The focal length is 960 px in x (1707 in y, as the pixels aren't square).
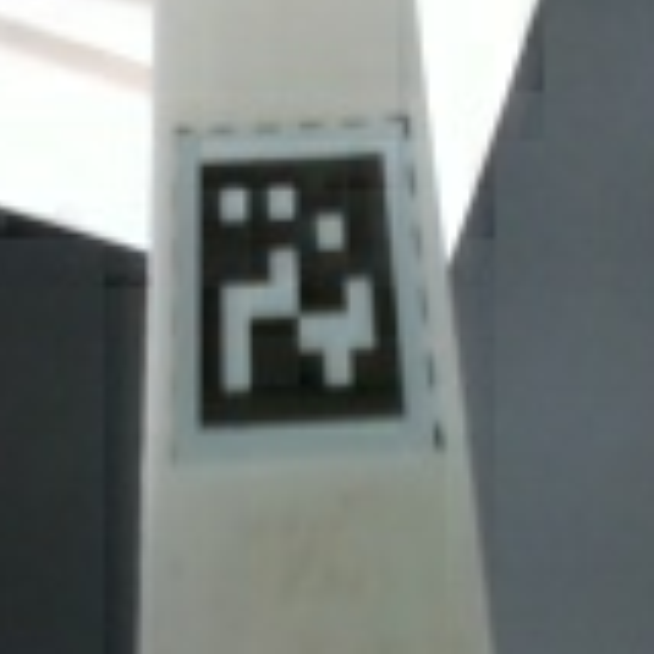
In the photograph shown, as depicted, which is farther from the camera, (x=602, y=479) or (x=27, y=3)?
(x=602, y=479)

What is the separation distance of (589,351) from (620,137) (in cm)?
3.8

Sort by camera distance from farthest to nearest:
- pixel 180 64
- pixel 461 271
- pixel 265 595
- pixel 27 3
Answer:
pixel 461 271, pixel 27 3, pixel 180 64, pixel 265 595

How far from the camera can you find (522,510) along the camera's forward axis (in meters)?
0.264

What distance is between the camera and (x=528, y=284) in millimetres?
230

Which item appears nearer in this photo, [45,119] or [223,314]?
[223,314]

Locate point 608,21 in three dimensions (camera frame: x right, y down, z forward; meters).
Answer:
(0.056, -0.034, 0.201)

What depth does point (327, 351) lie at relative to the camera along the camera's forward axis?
97mm

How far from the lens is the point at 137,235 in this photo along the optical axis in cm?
17.6

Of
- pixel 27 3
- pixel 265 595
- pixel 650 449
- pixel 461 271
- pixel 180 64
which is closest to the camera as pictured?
pixel 265 595

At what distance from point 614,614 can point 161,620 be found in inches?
8.97

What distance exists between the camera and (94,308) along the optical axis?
0.730ft

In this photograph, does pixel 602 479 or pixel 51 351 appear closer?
pixel 51 351

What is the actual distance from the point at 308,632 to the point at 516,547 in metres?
0.195

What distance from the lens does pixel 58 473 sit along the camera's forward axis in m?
0.246

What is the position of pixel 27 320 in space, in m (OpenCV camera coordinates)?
(-0.070, -0.001, 0.223)

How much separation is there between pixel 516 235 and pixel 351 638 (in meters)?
0.146

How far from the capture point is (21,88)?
16.3cm

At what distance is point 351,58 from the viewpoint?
0.112 meters

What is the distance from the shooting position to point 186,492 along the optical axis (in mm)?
90

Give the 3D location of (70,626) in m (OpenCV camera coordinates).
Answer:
(-0.074, 0.049, 0.274)

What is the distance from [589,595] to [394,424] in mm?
205
